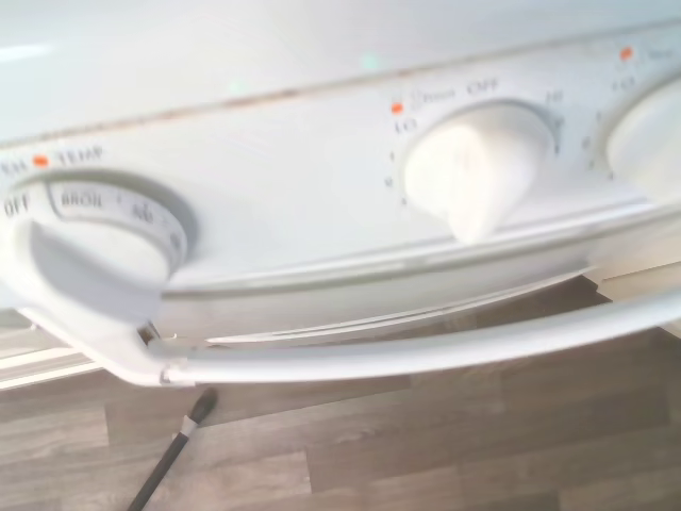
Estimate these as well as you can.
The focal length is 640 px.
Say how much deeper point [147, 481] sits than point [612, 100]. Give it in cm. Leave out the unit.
81.8
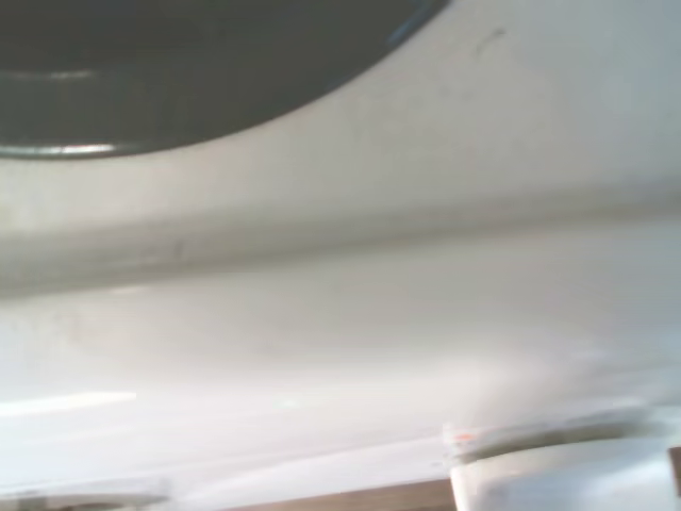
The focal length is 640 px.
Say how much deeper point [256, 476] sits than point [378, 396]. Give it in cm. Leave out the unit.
3.9
